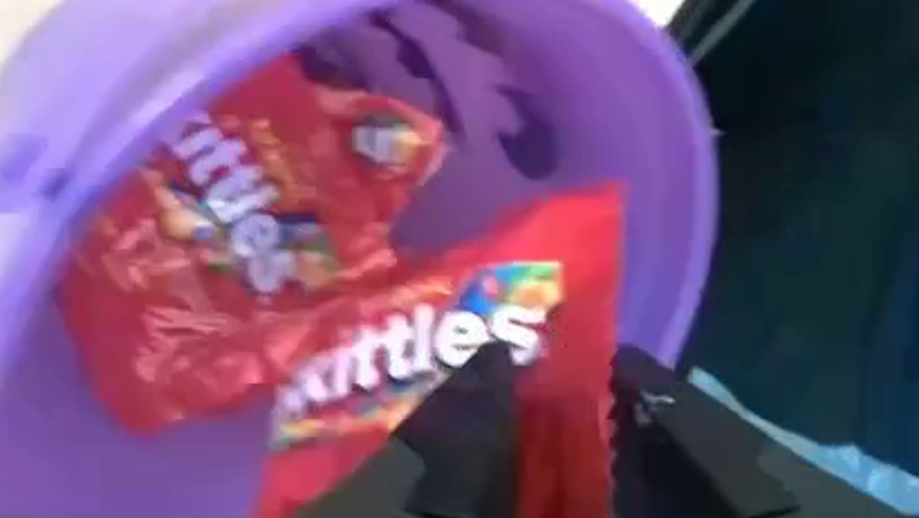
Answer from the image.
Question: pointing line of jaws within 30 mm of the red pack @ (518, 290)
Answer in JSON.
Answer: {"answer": true}

